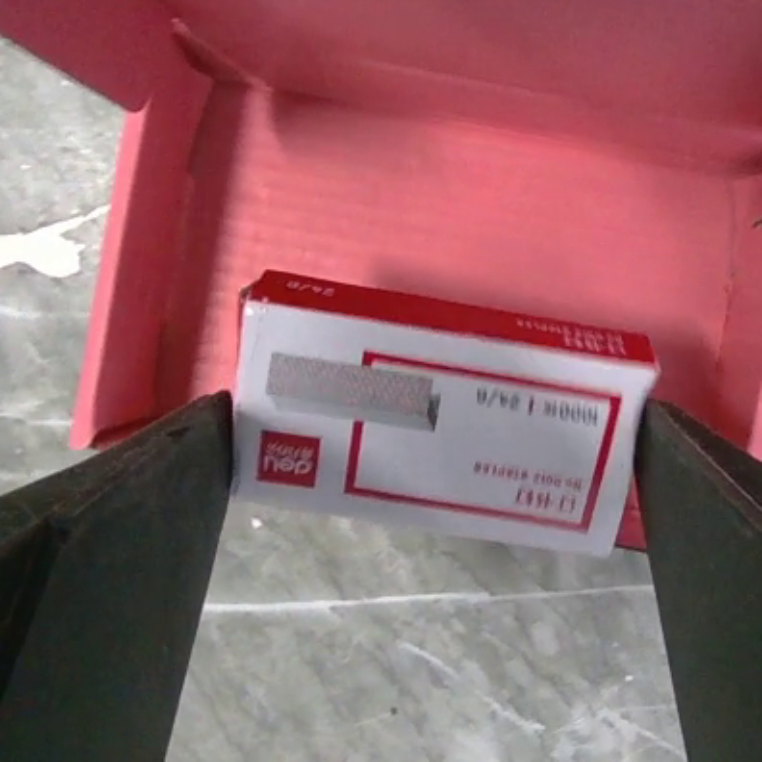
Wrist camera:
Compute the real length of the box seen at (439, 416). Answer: Approximately 0.066 meters.
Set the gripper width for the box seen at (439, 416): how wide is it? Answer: Approximately 0.038 meters.
